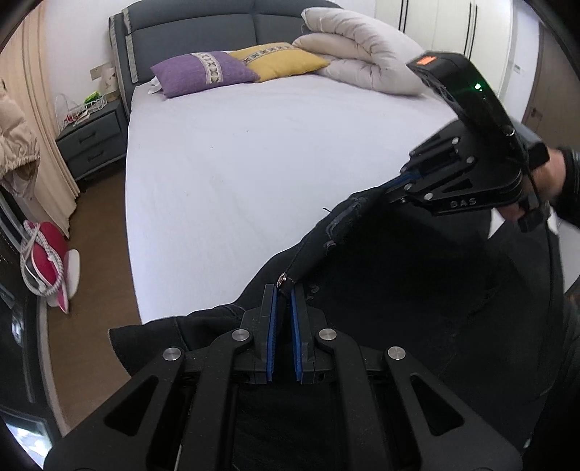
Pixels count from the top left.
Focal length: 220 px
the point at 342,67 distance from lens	0.892 m
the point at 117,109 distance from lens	0.899 m
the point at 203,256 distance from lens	0.235 m
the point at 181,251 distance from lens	0.237 m
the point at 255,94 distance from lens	0.653 m
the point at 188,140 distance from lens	0.416 m
